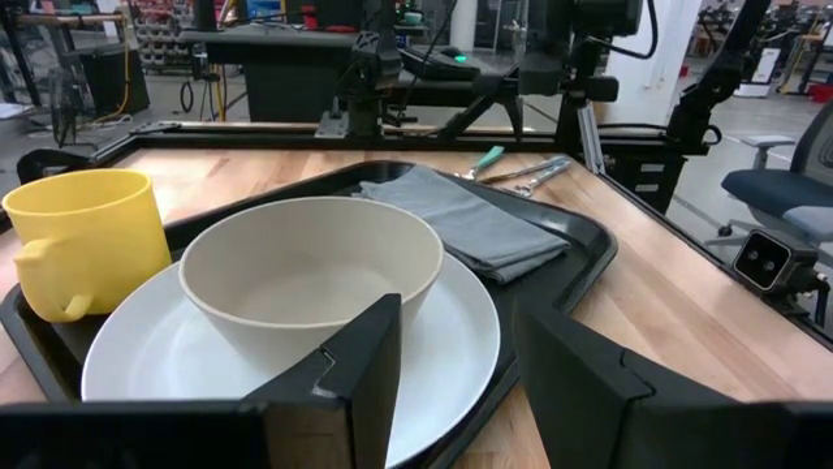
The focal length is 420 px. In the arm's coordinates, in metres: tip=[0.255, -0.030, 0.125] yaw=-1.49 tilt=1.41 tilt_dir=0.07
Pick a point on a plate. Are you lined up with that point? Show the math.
Plate: pixel (454, 378)
Where the gripper would land if it went straight down: below the picture
Error right in the picture ≈ 0.019 m
Error up in the picture ≈ 0.105 m
Picture right, in the arm's axes = (cos(yaw), sin(yaw)) = (cos(-1.49), sin(-1.49)) = (0.081, -0.997)
Picture up, in the arm's axes = (-sin(yaw), cos(yaw)) = (0.997, 0.081)
Move = error right × picture right + error up × picture up = 0.019 × (0.081, -0.997) + 0.105 × (0.997, 0.081) = (0.106, -0.010) m
New position = tip + move = (0.255, -0.030) + (0.106, -0.010) = (0.361, -0.040) m
Length of the move = √(0.106² + (-0.010)²) = 0.106 m
Lined up (within 0.02 m)? 0.106 ≥ 0.02, so no
